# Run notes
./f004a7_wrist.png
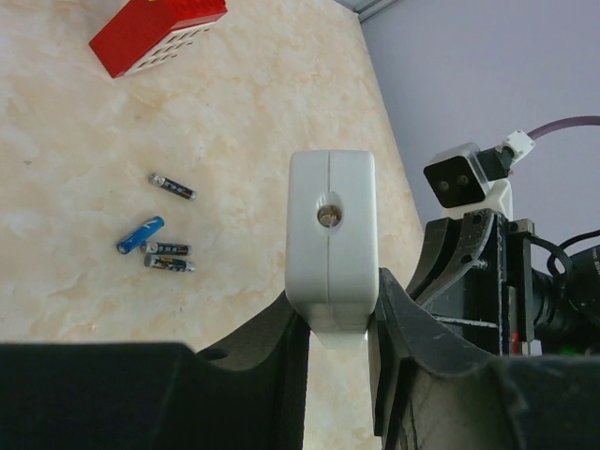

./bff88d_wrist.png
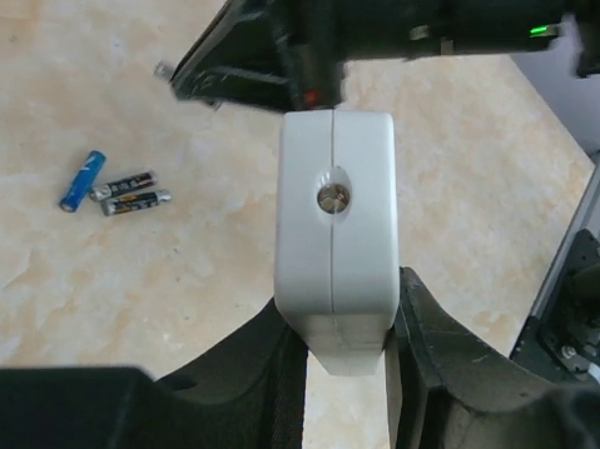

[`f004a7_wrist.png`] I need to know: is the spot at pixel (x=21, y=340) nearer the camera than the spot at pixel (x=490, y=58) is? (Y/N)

Y

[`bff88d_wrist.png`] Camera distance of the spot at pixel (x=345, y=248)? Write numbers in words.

nine centimetres

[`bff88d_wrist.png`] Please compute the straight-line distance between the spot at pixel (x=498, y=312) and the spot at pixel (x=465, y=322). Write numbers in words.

five centimetres

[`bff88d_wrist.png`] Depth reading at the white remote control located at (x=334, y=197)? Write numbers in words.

nine centimetres

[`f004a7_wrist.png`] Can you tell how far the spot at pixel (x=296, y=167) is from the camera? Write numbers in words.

nine centimetres

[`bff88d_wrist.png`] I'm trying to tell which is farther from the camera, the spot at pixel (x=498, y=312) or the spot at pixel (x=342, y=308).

the spot at pixel (x=498, y=312)

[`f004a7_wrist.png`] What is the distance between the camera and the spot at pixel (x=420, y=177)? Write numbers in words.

eighty-four centimetres

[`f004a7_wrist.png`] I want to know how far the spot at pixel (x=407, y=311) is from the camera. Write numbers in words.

ten centimetres

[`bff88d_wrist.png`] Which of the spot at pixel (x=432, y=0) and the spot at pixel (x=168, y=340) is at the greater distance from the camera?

the spot at pixel (x=168, y=340)

